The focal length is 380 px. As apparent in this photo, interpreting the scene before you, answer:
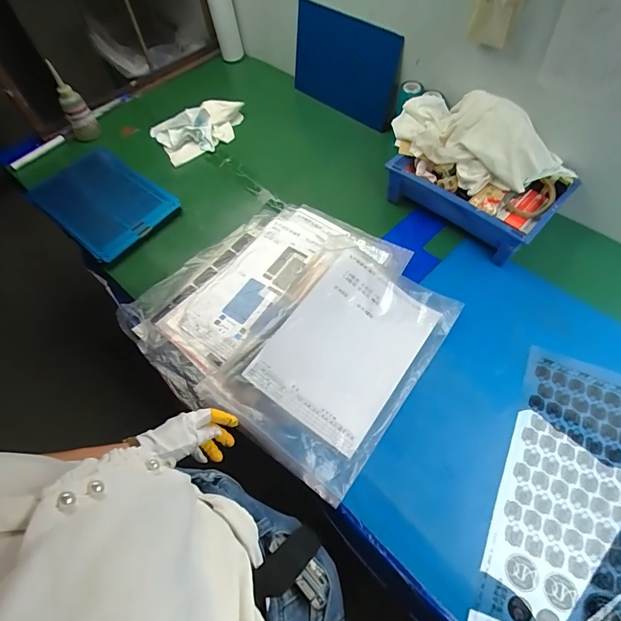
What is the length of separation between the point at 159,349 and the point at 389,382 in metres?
0.398

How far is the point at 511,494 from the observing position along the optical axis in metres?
0.536

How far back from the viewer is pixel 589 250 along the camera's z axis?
0.744 m

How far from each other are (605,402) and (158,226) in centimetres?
86.5

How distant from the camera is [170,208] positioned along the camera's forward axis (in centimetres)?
82.0

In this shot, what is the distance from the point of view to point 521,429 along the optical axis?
0.579m

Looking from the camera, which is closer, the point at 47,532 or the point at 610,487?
the point at 47,532

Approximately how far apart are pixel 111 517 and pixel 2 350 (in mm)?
2109

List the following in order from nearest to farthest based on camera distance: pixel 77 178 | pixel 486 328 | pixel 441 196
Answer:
pixel 486 328, pixel 441 196, pixel 77 178

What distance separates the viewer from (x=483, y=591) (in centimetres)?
48.2

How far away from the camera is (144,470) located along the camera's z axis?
11.33 inches

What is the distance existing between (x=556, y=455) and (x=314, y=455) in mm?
352

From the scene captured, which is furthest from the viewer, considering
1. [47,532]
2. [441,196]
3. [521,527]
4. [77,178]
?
[77,178]

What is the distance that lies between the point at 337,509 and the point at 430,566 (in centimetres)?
13.6

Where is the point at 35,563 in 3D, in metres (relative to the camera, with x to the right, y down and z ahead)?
(-0.126, 0.116, 0.176)

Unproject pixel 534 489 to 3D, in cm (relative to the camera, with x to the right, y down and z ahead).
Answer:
(31.5, 25.2, 54.1)

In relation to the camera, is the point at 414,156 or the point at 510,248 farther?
the point at 414,156

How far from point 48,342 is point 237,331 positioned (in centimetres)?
160.3

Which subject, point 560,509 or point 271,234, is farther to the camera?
point 271,234

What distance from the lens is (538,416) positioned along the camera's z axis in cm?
58.7

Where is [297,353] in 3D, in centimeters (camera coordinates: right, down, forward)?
(-2.1, 7.1, 63.6)

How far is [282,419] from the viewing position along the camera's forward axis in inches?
23.30

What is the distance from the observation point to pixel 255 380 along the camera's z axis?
1.994 feet
